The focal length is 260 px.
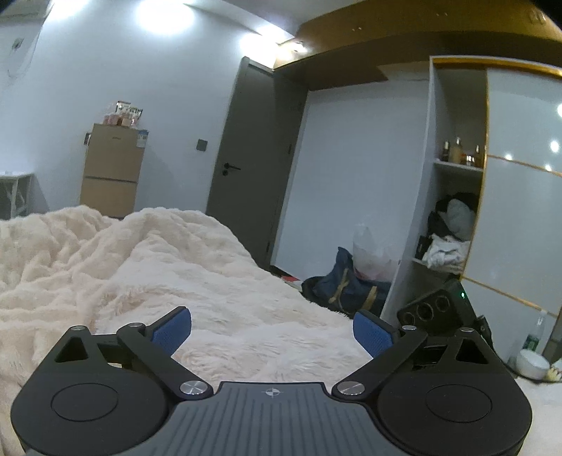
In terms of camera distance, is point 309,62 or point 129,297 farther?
point 309,62

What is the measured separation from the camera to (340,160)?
7.529ft

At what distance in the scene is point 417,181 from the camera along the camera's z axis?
1732mm

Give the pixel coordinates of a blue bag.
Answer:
(344, 287)

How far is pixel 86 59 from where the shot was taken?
1363 mm

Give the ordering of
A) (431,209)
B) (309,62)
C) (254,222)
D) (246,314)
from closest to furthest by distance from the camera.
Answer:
(246,314)
(431,209)
(309,62)
(254,222)

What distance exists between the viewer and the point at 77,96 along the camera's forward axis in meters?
1.415

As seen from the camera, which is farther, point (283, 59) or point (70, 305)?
point (283, 59)

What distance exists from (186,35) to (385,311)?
8.595ft

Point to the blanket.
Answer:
(211,273)

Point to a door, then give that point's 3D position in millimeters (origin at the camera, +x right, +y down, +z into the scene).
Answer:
(246,157), at (-322, -669, 2424)

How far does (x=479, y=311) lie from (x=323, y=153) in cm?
192.4

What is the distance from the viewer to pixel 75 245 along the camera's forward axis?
0.684 m

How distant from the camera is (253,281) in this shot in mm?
739

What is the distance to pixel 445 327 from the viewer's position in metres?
0.227

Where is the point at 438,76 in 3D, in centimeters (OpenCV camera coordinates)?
(94.9, -94.1, 120.3)

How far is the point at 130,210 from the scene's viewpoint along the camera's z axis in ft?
5.075

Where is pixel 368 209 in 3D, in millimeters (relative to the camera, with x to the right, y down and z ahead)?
(693, -154, 2033)

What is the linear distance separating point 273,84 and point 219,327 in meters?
2.614

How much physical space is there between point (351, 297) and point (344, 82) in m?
1.954
